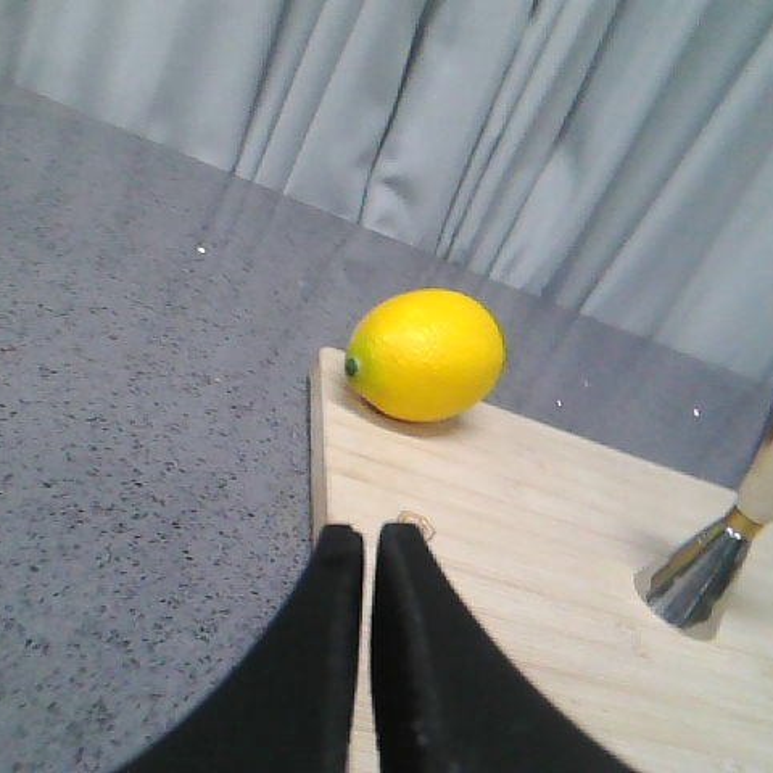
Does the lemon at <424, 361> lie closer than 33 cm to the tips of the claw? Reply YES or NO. YES
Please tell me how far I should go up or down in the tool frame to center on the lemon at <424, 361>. down: 6.1 cm
